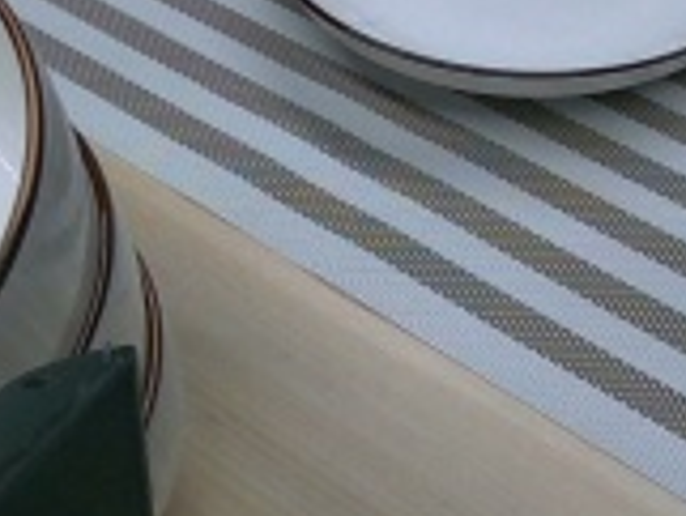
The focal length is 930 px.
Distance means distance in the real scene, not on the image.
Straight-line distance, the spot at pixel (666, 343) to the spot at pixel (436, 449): 6.9 cm.
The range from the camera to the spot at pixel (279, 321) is 25.9 cm.
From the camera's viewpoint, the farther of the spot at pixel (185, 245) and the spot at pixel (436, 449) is the spot at pixel (185, 245).
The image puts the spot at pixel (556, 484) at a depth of 22.3 cm.
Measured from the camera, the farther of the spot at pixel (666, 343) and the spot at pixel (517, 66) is the spot at pixel (517, 66).
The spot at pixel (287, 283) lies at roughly 26.6 cm from the camera.
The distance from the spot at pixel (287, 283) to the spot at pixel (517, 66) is 10.4 cm.
